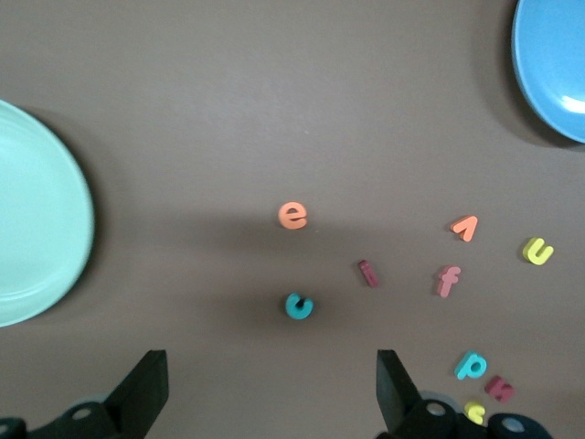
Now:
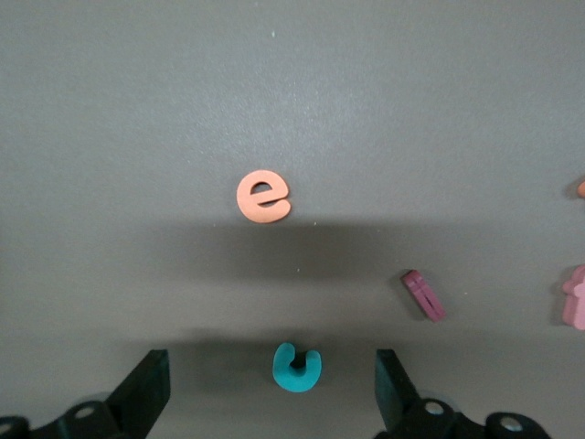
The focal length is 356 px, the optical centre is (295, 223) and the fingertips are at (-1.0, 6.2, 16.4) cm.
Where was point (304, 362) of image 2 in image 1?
[303, 303]
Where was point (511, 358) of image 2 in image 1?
[409, 310]
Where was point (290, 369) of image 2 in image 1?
[295, 307]
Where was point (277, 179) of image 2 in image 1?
[301, 207]
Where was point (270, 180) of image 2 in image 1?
[297, 207]
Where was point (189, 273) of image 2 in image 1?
[241, 251]
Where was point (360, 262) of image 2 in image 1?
[338, 254]
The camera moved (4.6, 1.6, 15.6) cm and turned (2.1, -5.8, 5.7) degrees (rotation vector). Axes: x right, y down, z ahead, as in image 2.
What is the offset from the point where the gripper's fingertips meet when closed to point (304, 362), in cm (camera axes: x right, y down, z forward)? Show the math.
In image 1: (303, 303)
Lens distortion: small
With the camera's turn undone = (303, 303) rotated by (-2.1, 5.8, -5.7) degrees = (348, 315)
Shift in y = 315 − 362 = -47 px
Pixels from centre = 315 − 223 = 92 px
Depth = (focal length × move down − pixels from centre × move ahead) ÷ shift = (356 × 1.6 − 92 × 15.6) ÷ (-47) = (569.6 − 1435.2) ÷ (-47) = -865.6 ÷ (-47) = 18.4 cm
Right of the camera = (x − centre x) × depth ÷ focal length = (304 − 295) × 18.4 ÷ 356 = 0.5 cm
Down from the camera = (y − centre y) × depth ÷ focal length = (362 − 223) × 18.4 ÷ 356 = 7.2 cm
From the fingertips = (right, down, depth) − fingertips = (0.5, 7.2, 18.4) − (-1.0, 6.2, 16.4) = (1.5, 1.0, 2.0) cm
Between the fingers? no
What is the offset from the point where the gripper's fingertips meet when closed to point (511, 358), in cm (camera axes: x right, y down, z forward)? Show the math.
In image 1: (409, 310)
Lens distortion: small
With the camera's turn undone = (409, 310) rotated by (-2.1, 5.8, -5.7) degrees = (461, 314)
Shift in x = 461 − 511 = -50 px
Pixels from centre = 461 − 295 = 166 px
Depth = (focal length × move right − pixels from centre × move ahead) ÷ shift = (356 × 4.6 − 166 × 15.6) ÷ (-50) = (1637.6 − 2589.6) ÷ (-50) = -952 ÷ (-50) = 19.0 cm
Right of the camera ≈ 11.7 cm
Down from the camera ≈ 7.3 cm
From the fingertips = (right, down, depth) − fingertips = (11.7, 7.3, 19.0) − (-1.0, 6.2, 16.4) = (12.7, 1.1, 2.6) cm
Between the fingers? no
